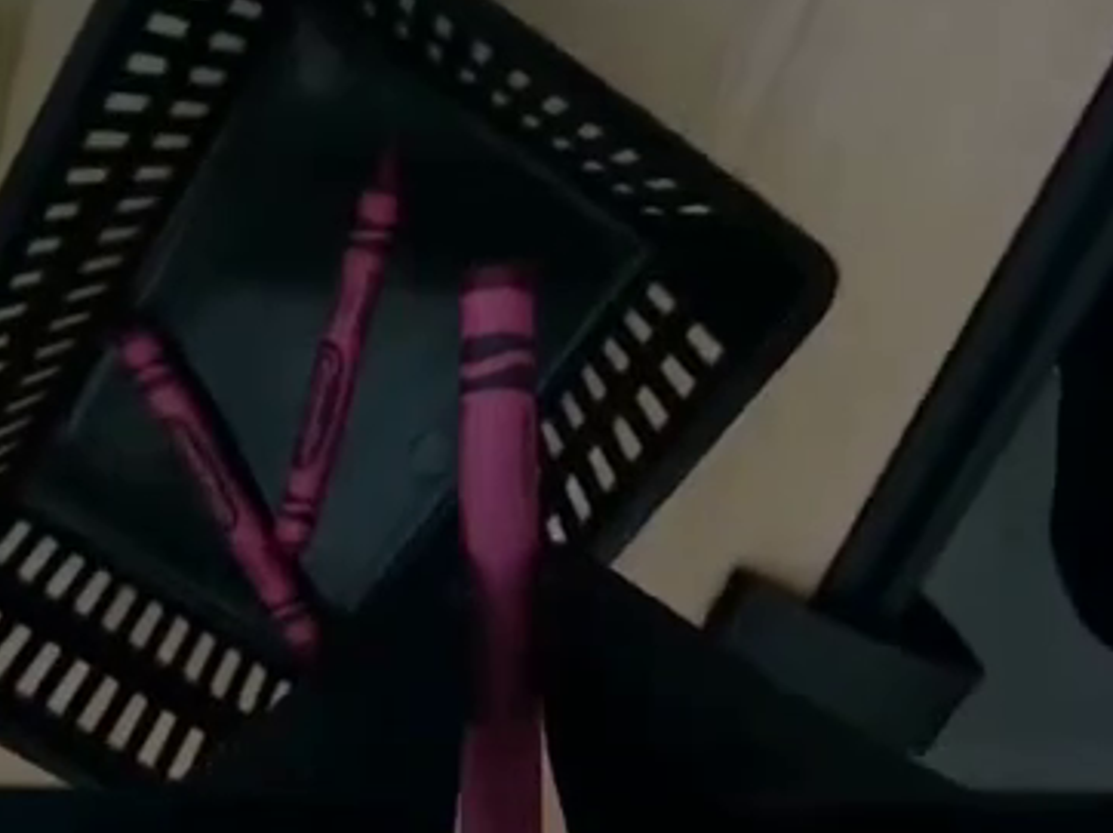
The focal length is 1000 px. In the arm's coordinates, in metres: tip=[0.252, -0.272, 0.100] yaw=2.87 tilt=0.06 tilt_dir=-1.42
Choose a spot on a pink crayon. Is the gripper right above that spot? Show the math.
Pink crayon: pixel (493, 517)
Going straight down, the gripper lands at: (479, 365)
Offset right in the image ≈ -0.002 m
Offset up in the image ≈ 0.012 m (measured parallel to the ground, though from here the point appears below the landing spot)
Image right, in the arm's axes = (cos(yaw), sin(yaw)) = (cos(2.87), sin(2.87)) = (-0.963, 0.268)
Image up, in the arm's axes = (-sin(yaw), cos(yaw)) = (-0.268, -0.963)
Move = offset right × image right + offset up × image up = -0.002 × (-0.963, 0.268) + 0.012 × (-0.268, -0.963) = (-0.001, -0.012) m
Goal = tip + move = (0.252, -0.272) + (-0.001, -0.012) = (0.251, -0.284) m
Distance to move = √((-0.001)² + (-0.012)²) = 0.012 m
Lined up (within 0.02 m)? 0.012 < 0.02, so yes
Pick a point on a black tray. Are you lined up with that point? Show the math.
Black tray: pixel (656, 367)
Going straight down, the gripper lands at: (479, 365)
Offset right in the image ≈ 0.030 m
Offset up in the image ≈ 0.008 m
Image right, in the arm's axes = (cos(yaw), sin(yaw)) = (cos(2.87), sin(2.87)) = (-0.963, 0.268)
Image up, in the arm's axes = (-sin(yaw), cos(yaw)) = (-0.268, -0.963)
Move = offset right × image right + offset up × image up = 0.030 × (-0.963, 0.268) + 0.008 × (-0.268, -0.963) = (-0.031, 0.000) m
Goal = tip + move = (0.252, -0.272) + (-0.031, 0.000) = (0.221, -0.272) m
Distance to move = √((-0.031)² + 0.000²) = 0.031 m
Lined up (within 0.02 m)? 0.031 ≥ 0.02, so no
